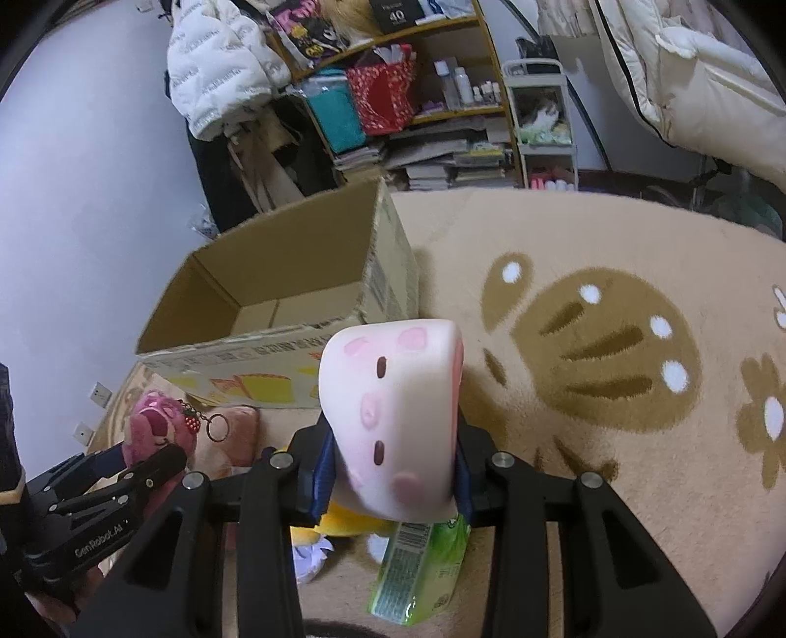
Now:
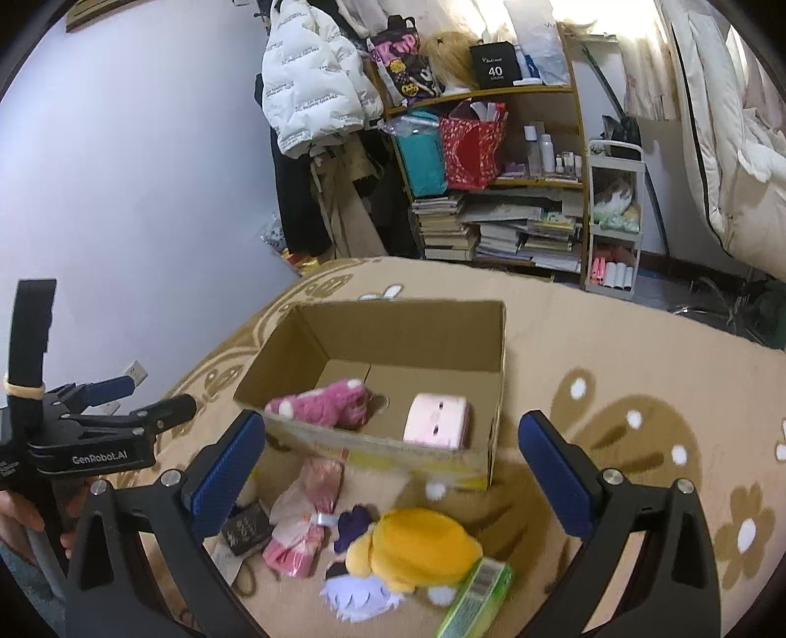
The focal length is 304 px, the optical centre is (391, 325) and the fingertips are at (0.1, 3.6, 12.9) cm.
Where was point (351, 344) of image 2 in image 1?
[252, 280]
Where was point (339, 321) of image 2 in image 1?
[232, 257]
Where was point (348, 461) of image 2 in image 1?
[257, 400]
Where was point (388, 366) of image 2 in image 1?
[294, 296]
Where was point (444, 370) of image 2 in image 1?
[350, 283]
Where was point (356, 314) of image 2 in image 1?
[243, 243]
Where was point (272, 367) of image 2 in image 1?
[173, 316]
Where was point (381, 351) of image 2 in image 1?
[281, 280]
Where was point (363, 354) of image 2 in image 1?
[268, 290]
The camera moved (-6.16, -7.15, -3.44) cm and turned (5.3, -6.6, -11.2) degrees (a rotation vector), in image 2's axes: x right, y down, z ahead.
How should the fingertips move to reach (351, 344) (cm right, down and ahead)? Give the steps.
Match in image 1: (252, 280)
Lens distortion: too large to triangulate
Depth: about 38.0 cm
Right of the camera = (x - centre x) * depth / focal length = (351 - 391) * 38.0 / 304 = -5.0 cm
Down from the camera = (y - centre y) * depth / focal length = (344 - 325) * 38.0 / 304 = 2.4 cm
Offset = (right, down, depth) - fingertips = (-5.0, 2.4, 38.0) - (0.1, 3.6, 12.9) = (-5.1, -1.2, 25.1) cm
Is that point where the fingertips would close? no
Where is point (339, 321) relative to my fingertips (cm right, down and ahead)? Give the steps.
Match in image 1: (232, 257)
Lens distortion: too large to triangulate
Depth: about 35.2 cm
Right of the camera = (x - centre x) * depth / focal length = (339 - 391) * 35.2 / 304 = -6.0 cm
Down from the camera = (y - centre y) * depth / focal length = (321 - 325) * 35.2 / 304 = -0.5 cm
Offset = (right, down, depth) - fingertips = (-6.0, -0.5, 35.2) - (0.1, 3.6, 12.9) = (-6.1, -4.1, 22.3) cm
Is that point where the fingertips would close? no
